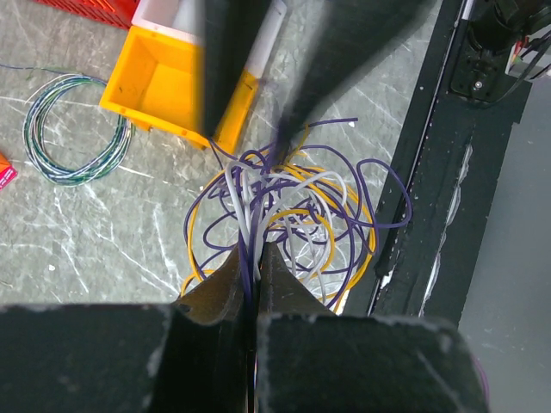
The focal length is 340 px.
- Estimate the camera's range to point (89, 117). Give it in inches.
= 20.7
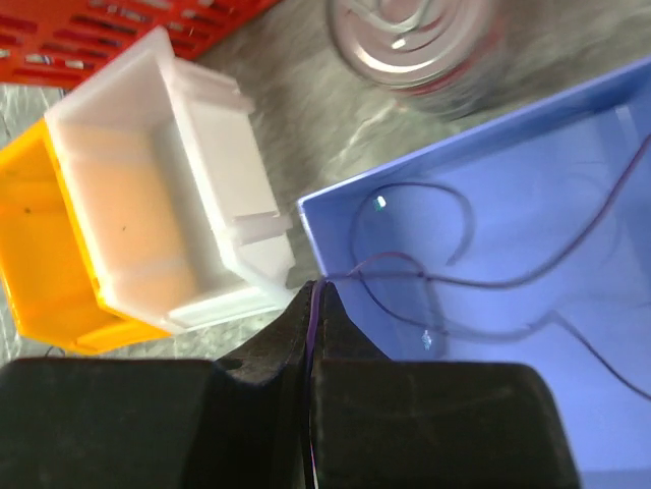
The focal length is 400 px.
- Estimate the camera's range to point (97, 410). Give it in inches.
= 1.2
